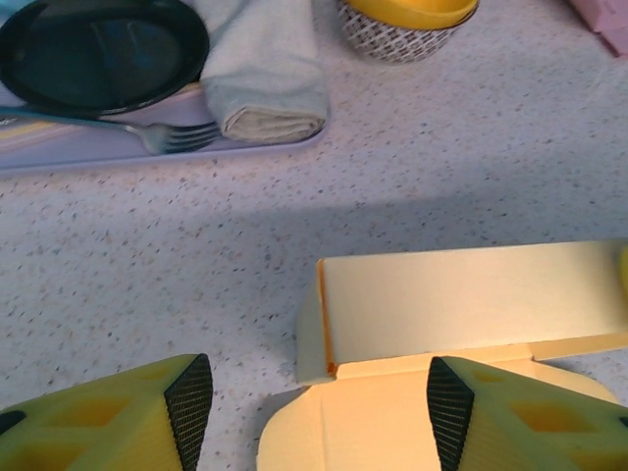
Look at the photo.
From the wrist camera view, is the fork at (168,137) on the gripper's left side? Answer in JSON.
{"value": true}
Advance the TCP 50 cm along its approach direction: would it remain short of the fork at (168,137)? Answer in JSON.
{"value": false}
